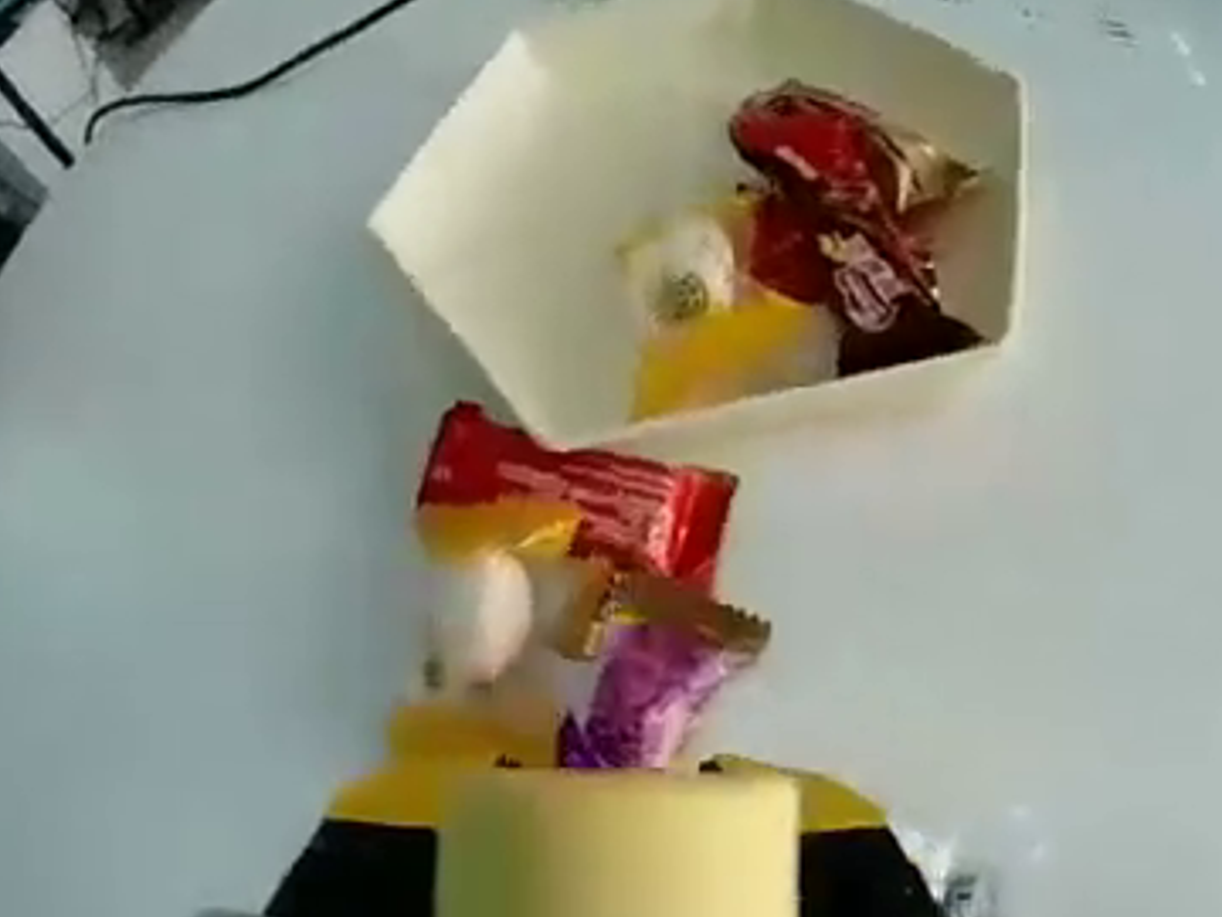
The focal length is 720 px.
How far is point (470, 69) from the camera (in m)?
0.306
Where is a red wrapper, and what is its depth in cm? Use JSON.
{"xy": [656, 517], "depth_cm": 16.9}
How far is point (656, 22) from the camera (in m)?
0.246
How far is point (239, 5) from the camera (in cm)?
47.6
